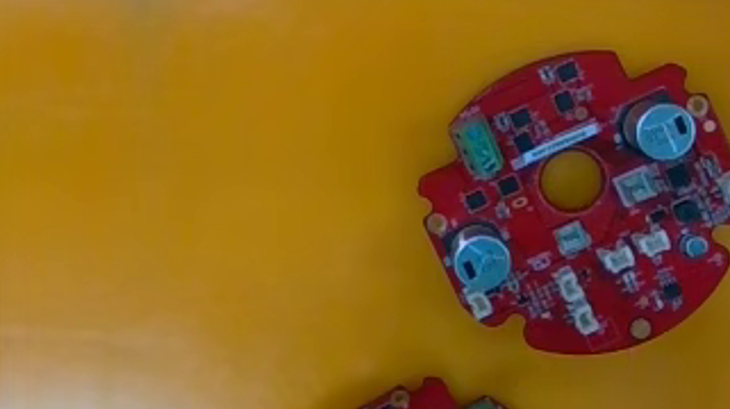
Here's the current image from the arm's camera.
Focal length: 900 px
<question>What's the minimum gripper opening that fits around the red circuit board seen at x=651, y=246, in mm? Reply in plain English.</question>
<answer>The width across the red circuit board seen at x=651, y=246 works out to 90 mm.</answer>
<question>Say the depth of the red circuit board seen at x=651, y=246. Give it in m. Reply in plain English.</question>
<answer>The distance from the camera to the red circuit board seen at x=651, y=246 is 0.265 m.</answer>
